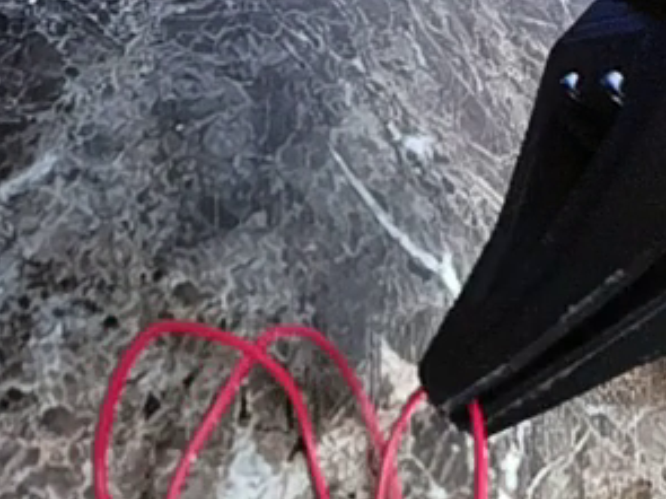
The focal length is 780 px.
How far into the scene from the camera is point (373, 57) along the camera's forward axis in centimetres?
24.2

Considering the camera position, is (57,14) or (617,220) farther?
(57,14)

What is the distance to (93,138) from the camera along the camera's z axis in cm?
15.6

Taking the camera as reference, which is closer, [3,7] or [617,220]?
[617,220]

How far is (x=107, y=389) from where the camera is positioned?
0.132 metres

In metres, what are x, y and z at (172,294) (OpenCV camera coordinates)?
(-0.032, 0.009, 0.152)

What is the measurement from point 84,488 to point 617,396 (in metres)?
0.184

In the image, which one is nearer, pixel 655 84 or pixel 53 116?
pixel 655 84

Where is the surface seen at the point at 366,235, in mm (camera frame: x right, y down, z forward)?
(9, -3, 198)

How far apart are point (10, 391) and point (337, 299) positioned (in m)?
0.083

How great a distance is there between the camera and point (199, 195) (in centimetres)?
16.8

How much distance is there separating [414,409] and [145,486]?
73 mm

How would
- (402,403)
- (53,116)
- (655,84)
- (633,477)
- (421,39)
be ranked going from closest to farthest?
(655,84) < (53,116) < (402,403) < (633,477) < (421,39)

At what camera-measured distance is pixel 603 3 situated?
0.490ft

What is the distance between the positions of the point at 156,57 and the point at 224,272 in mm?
57

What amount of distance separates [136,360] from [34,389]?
21 mm

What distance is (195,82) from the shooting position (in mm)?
184

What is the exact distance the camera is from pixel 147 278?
14.9 cm

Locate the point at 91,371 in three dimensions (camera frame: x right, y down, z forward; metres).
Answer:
(-0.043, 0.022, 0.132)

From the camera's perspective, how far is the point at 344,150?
0.684 feet

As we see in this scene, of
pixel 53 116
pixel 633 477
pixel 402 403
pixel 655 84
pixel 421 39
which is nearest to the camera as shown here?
pixel 655 84

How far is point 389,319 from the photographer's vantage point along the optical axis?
0.619 ft
